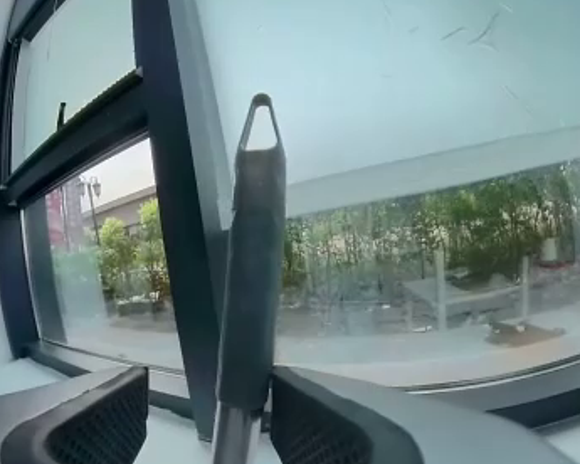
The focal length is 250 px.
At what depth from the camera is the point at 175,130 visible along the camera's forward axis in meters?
0.342

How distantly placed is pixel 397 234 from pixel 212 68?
44.4 cm

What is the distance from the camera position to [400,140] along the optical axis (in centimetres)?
37.9

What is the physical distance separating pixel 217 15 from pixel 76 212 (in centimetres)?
64.2

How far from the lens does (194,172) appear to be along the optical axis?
0.336 m

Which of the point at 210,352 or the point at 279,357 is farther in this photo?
the point at 279,357

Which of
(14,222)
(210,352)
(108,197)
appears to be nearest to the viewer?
(210,352)

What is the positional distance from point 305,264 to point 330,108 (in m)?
0.253

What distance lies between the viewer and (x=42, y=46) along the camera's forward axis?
534 mm

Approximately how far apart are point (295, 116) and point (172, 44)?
0.244 meters

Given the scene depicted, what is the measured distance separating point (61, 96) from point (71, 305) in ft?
2.186

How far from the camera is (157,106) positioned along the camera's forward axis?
35.1 centimetres

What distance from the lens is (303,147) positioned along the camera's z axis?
409 mm

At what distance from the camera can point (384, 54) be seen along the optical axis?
373 millimetres

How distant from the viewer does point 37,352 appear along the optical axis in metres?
0.523

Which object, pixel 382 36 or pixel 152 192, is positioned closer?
pixel 382 36

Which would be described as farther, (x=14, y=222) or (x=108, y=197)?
(x=14, y=222)

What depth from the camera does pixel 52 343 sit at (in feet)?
1.932

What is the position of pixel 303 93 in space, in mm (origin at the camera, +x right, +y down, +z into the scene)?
(31, -228, 404)

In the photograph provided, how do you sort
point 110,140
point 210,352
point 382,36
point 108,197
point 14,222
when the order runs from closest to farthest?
point 210,352 → point 382,36 → point 110,140 → point 108,197 → point 14,222

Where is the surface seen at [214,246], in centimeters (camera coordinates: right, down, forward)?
(-10.7, 2.0, 35.2)

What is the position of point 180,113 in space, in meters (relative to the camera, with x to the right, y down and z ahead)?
(-0.157, -0.185, 0.341)

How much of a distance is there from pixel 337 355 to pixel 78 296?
2.397ft
